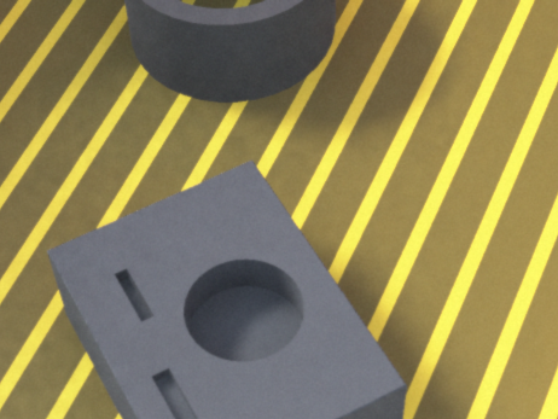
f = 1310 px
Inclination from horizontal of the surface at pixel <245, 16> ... 1°
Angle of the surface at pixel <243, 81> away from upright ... 0°
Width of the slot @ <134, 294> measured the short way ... 0.2 inches
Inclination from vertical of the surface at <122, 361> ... 90°
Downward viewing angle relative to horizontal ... 54°
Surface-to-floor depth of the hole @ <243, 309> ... 0.7 inches
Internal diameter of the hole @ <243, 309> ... 1.7 inches
